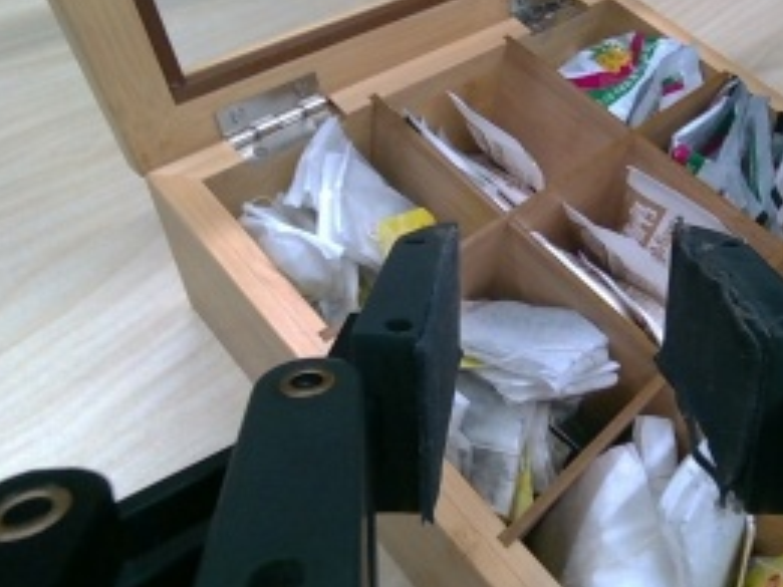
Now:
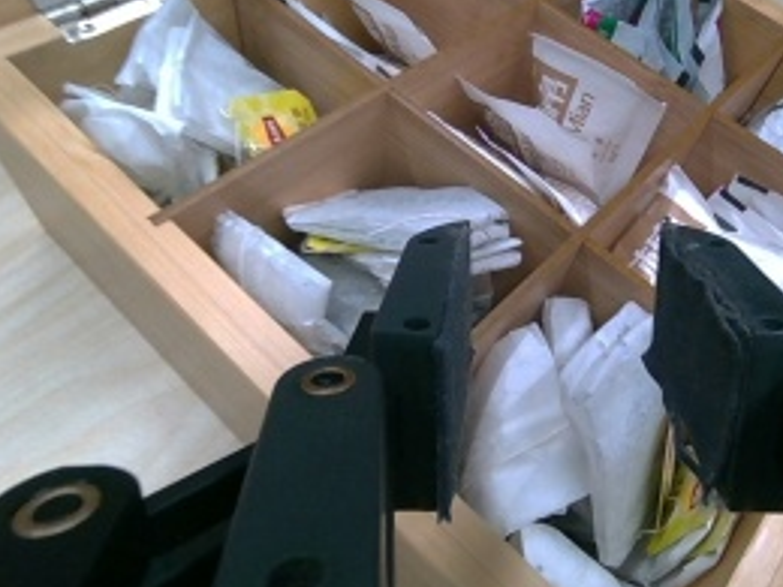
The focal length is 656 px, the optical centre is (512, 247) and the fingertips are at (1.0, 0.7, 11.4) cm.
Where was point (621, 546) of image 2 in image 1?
out of view
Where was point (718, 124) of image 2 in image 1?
out of view
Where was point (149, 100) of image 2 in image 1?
[312, 222]
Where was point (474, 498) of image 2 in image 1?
out of view
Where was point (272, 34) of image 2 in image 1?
[405, 156]
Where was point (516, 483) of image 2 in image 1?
[614, 585]
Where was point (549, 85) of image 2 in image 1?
[639, 210]
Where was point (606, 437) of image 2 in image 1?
[695, 557]
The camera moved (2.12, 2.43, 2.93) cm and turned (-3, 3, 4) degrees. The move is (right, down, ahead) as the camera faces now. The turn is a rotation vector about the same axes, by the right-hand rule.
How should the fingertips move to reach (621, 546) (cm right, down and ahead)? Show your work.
Same point in image 1: out of view, so can't triangulate
Depth ≈ 14.5 cm
Right of the camera = (x - centre x) * depth / focal length = (621 - 512) * 14.5 / 656 = 2.4 cm
Down from the camera = (y - centre y) * depth / focal length = (546 - 247) * 14.5 / 656 = 6.6 cm
Offset = (right, down, depth) - fingertips = (2.4, 6.6, 14.5) - (1.0, 0.7, 11.4) = (1.4, 5.9, 3.1) cm
Between the fingers? no
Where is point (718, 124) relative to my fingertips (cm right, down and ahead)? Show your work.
Same point in image 1: out of view, so can't triangulate
Depth ≈ 20.0 cm
Right of the camera = (x - centre x) * depth / focal length = (718 - 512) * 20.0 / 656 = 6.3 cm
Down from the camera = (y - centre y) * depth / focal length = (124 - 247) * 20.0 / 656 = -3.8 cm
Offset = (right, down, depth) - fingertips = (6.3, -3.8, 20.0) - (1.0, 0.7, 11.4) = (5.3, -4.5, 8.6) cm
Between the fingers? no
